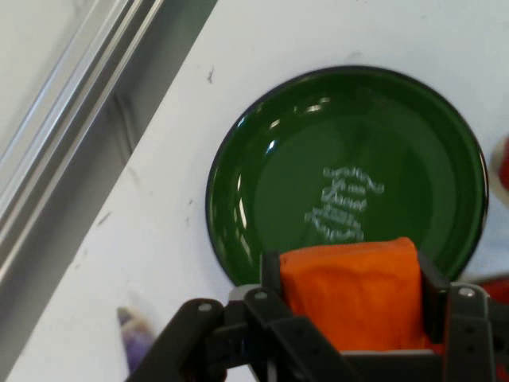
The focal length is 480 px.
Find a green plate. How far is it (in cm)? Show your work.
Position in the image: (351, 168)
Opposite edges: (208, 178), (485, 170)
Size in pixels = √((485 - 208)² + (178 - 170)²) = 277 px
Physical size ≈ 22.2 cm
Distance from the camera = focal length · physical size / size in pixels = 480 · 22.2 / 277 = 38.5 cm
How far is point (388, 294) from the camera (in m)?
0.154
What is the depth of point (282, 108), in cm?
43.7
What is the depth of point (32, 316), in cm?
63.6
